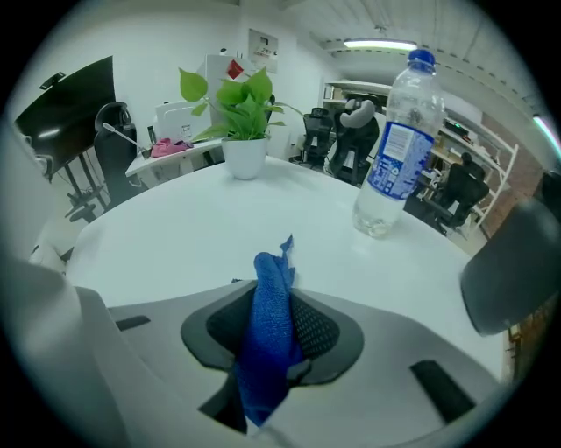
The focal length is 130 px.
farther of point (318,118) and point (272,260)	Point (318,118).
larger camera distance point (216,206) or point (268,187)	Point (268,187).
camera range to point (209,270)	124 mm.
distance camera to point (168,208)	199 mm.
